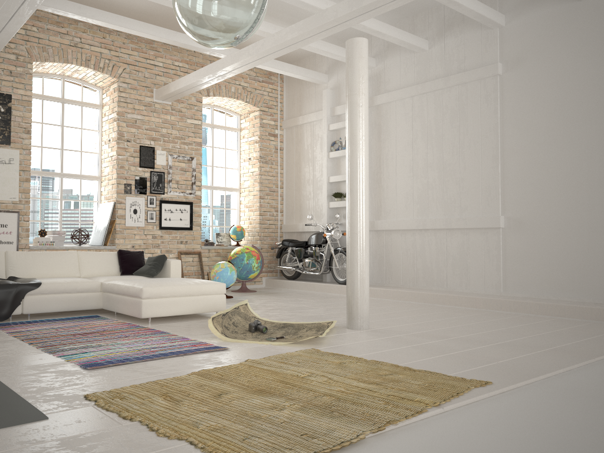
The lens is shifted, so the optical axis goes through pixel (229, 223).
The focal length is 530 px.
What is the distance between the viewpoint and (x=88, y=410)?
111 inches

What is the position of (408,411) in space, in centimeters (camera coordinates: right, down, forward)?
(95, 100, 280)

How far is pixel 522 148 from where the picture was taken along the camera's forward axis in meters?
7.43

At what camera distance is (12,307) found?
591 centimetres

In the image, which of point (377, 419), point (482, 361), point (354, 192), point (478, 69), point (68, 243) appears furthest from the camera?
point (68, 243)

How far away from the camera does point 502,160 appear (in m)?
7.66

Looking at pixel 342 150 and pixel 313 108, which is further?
pixel 313 108

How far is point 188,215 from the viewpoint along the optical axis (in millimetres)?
9860

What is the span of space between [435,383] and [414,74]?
6.77m

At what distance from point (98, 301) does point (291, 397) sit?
4016 mm

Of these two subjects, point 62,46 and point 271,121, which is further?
point 271,121

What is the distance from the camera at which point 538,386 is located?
3409mm

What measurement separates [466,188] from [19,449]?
7518 millimetres

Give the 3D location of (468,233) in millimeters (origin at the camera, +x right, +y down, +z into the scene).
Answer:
(3639, 154, 8024)

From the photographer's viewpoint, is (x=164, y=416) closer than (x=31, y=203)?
Yes

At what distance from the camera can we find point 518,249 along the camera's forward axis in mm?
7441

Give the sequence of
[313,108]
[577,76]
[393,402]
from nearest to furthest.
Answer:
[393,402]
[577,76]
[313,108]

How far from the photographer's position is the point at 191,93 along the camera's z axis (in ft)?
32.8

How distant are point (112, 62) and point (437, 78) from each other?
542 cm

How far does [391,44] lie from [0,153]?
6756 millimetres

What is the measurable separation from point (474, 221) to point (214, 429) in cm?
662

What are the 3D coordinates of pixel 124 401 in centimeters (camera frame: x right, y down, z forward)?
(-59, 100, 294)

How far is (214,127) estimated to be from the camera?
11.1 m
